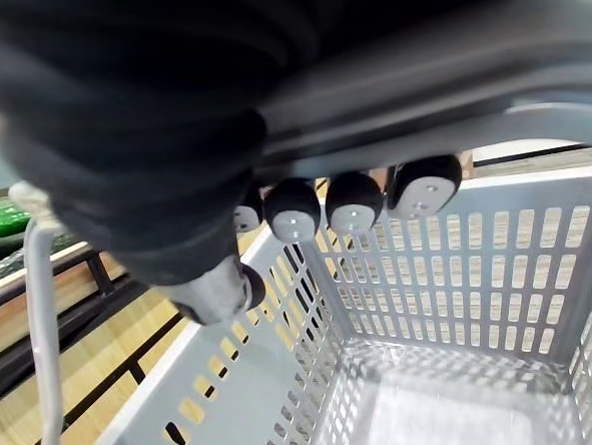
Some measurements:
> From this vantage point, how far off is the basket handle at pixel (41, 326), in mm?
Approx. 124 millimetres
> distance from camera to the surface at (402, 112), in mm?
Approx. 65 millimetres
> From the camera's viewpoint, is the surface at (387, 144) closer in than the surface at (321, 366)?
Yes
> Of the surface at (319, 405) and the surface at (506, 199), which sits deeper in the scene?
The surface at (319, 405)
